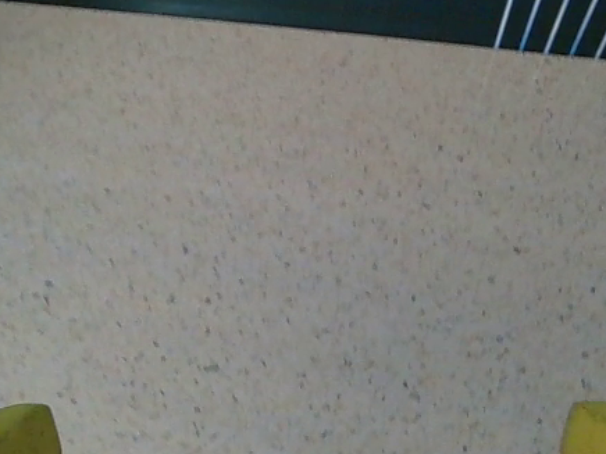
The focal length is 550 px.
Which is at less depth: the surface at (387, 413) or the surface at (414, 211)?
surface at (387, 413)
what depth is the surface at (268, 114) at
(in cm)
37.9
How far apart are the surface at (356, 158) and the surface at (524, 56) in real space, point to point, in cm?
16.7
